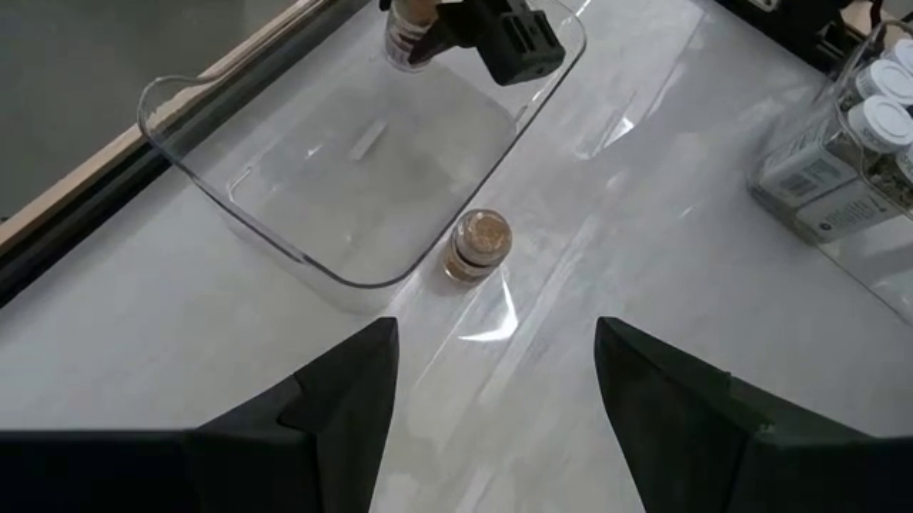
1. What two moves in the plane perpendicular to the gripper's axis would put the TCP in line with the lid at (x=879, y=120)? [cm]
30.8 to the right and 3.7 up
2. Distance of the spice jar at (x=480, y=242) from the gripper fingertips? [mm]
196
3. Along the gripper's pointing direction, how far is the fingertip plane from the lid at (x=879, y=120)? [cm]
26.8
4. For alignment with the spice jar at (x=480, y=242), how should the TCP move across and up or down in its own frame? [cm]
0.2 to the right and 3.7 down
